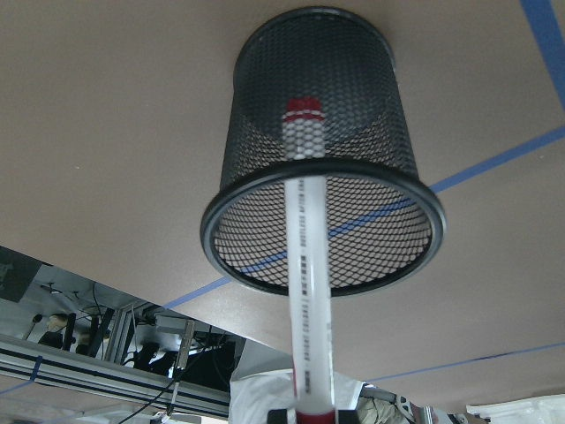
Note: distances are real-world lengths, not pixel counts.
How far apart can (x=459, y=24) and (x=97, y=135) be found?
0.218m

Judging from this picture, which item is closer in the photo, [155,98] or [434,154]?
[155,98]

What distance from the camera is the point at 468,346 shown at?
0.565 meters

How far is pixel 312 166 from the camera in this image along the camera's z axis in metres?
0.146

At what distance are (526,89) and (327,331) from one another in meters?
0.180

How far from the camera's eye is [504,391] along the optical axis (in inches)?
30.00

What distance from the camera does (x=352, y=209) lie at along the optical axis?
22.8 centimetres

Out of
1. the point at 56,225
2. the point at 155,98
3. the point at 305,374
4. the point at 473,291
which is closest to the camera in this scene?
the point at 305,374

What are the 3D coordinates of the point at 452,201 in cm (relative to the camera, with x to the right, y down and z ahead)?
(12.7, -0.9, 30.7)

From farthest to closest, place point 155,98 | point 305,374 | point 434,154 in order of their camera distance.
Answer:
point 434,154, point 155,98, point 305,374

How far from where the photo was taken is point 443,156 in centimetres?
26.9

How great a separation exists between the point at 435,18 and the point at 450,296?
321 mm

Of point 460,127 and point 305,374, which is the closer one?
point 305,374

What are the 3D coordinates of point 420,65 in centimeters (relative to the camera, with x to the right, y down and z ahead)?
(7.2, -7.8, 21.5)

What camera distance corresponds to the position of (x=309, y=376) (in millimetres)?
138

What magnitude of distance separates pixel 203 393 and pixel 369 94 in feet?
4.055

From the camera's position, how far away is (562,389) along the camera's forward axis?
739 mm

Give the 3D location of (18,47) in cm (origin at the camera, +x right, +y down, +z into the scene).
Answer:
(-13.8, -8.7, 21.3)

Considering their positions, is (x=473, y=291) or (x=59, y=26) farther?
(x=473, y=291)

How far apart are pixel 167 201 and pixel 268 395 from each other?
859 mm

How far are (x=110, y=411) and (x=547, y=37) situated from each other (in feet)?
4.164

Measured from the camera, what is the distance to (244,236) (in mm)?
216

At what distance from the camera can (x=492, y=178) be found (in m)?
0.284
